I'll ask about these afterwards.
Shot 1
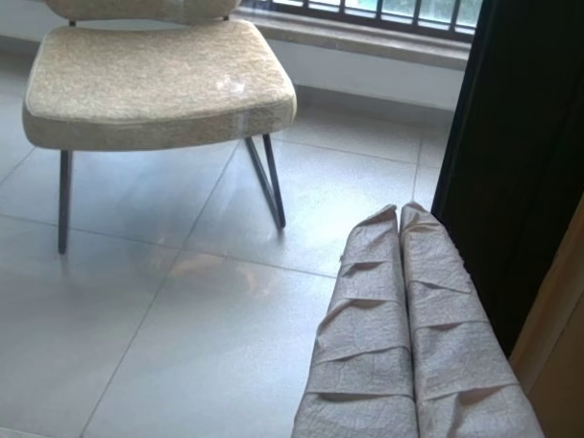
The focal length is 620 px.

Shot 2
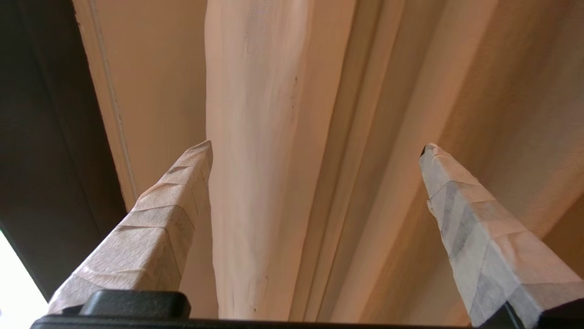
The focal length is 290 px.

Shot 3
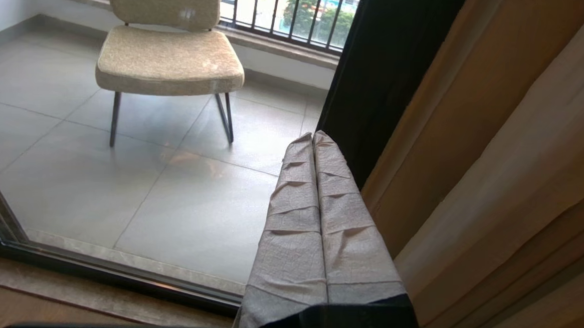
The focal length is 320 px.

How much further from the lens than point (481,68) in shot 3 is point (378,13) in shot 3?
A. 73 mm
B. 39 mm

A

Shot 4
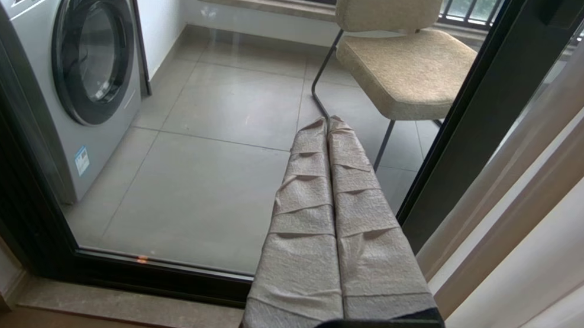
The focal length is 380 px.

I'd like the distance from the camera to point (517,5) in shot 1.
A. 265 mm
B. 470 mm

B

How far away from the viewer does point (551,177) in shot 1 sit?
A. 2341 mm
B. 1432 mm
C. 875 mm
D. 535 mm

D

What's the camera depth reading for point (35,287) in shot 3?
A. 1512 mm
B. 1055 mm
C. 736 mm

B

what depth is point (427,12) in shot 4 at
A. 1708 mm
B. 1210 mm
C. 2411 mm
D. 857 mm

A

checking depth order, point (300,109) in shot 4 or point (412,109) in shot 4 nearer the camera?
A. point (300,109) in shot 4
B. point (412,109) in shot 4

B

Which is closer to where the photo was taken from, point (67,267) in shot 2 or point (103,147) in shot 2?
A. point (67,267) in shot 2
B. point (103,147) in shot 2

B

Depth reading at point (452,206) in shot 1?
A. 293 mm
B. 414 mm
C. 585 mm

C

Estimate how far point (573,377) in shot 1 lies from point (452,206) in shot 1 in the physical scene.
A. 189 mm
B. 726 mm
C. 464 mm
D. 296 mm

A

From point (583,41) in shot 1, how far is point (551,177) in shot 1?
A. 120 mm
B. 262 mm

A

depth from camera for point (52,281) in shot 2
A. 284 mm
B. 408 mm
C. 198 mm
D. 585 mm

B

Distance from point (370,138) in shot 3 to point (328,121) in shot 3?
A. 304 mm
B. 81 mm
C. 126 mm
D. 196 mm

B

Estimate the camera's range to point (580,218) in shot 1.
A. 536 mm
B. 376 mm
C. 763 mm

A

